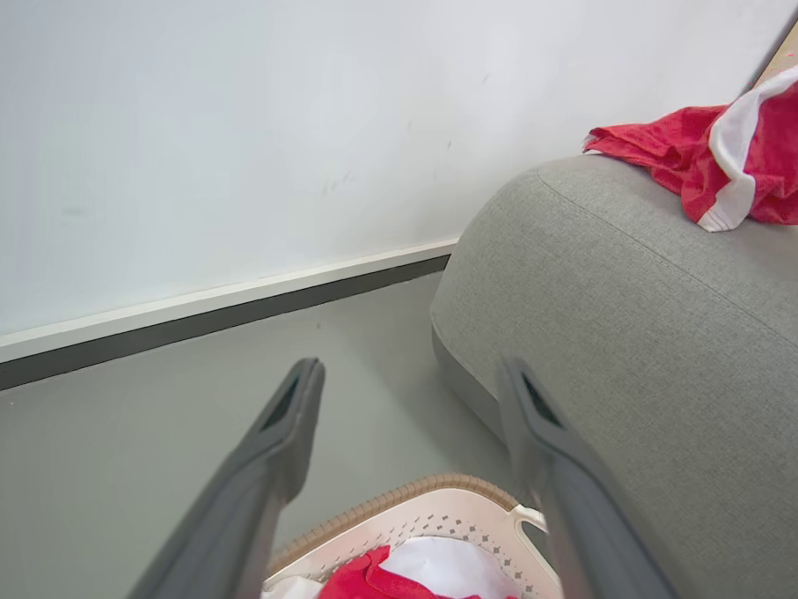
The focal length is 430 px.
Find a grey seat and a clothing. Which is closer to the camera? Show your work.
Grey seat: pixel (741, 353), depth ≈ 31.9 cm
Clothing: pixel (769, 157), depth ≈ 35.6 cm
Comparison: 31.9 < 35.6
Answer: grey seat
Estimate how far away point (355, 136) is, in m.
0.539
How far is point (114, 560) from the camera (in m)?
0.371
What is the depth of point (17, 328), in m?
0.427
